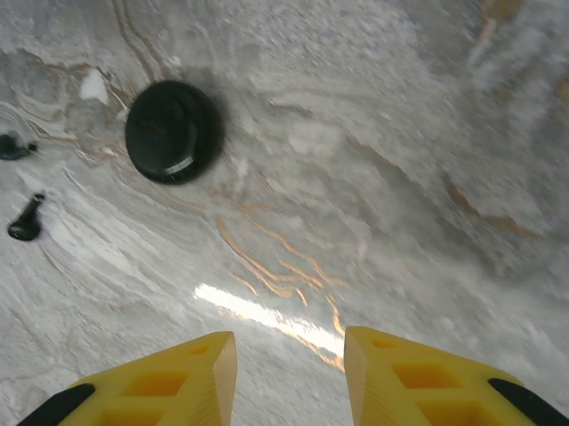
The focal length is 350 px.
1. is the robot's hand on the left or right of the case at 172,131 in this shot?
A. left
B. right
B.
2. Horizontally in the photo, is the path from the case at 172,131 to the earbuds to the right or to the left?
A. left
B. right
A.
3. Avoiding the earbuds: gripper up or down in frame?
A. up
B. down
B.
